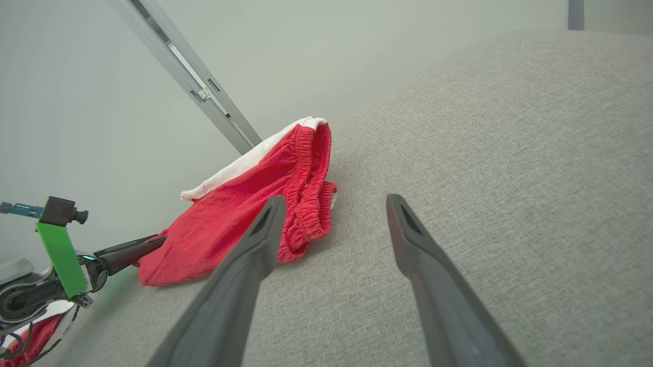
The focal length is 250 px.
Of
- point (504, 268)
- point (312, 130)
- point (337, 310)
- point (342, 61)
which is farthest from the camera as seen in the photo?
point (342, 61)

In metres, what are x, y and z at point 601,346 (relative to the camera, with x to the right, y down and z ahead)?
(0.121, 0.073, 0.103)

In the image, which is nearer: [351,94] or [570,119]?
[570,119]

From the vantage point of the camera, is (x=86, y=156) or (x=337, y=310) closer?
(x=337, y=310)

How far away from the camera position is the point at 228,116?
0.682 meters

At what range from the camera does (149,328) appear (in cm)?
24.4

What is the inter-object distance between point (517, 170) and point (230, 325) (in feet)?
0.672

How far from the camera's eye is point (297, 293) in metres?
0.193

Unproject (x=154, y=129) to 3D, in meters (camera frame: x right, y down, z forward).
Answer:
(-0.457, -0.140, 0.661)

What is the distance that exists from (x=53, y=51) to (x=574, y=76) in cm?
92.4

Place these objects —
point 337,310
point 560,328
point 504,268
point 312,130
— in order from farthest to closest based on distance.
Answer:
point 312,130 → point 337,310 → point 504,268 → point 560,328

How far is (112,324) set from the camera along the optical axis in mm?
281

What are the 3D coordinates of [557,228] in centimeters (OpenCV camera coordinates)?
(13.4, 2.7, 14.2)

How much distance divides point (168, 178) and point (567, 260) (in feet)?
2.799

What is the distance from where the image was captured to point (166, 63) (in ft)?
1.926

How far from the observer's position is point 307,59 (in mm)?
627

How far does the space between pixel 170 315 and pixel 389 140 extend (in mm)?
287

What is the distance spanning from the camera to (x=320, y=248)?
0.213m

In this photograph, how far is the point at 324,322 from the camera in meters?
0.168

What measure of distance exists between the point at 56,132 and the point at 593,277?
3.253ft

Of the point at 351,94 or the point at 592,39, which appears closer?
the point at 592,39

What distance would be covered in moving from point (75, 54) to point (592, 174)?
88.5 cm

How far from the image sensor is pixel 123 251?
315 mm
